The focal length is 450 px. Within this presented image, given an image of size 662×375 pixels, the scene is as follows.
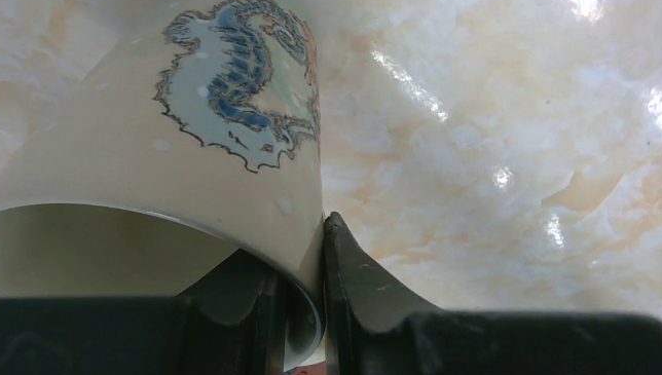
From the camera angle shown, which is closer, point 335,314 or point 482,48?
point 335,314

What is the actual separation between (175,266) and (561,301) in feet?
0.968

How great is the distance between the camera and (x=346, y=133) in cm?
24.9

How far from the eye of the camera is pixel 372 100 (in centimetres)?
23.2

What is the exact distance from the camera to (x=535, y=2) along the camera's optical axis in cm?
18.8

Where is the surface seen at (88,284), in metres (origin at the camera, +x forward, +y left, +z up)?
(0.138, 0.078, -0.031)

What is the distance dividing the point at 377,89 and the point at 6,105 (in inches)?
9.18

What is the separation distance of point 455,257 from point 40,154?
0.275m

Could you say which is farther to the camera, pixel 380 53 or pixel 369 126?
pixel 369 126

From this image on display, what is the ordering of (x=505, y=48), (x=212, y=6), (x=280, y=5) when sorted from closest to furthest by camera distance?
(x=212, y=6) → (x=280, y=5) → (x=505, y=48)

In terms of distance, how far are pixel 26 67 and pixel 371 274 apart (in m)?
0.254

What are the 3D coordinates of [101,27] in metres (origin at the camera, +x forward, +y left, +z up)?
(0.218, 0.119, 0.083)

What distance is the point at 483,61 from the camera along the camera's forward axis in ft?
0.688

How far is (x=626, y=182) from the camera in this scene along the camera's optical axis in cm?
25.1

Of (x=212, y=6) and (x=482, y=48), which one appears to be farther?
(x=482, y=48)

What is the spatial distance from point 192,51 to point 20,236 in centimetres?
7.1

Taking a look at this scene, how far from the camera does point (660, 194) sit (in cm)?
25.5

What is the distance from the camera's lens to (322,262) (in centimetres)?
11.6

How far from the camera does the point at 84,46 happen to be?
0.748ft

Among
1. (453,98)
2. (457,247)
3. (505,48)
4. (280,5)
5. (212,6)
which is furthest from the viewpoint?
(457,247)

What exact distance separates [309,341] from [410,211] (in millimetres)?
184

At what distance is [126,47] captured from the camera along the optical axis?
0.402ft

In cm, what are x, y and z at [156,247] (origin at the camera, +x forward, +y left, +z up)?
(15.4, 6.2, -2.1)
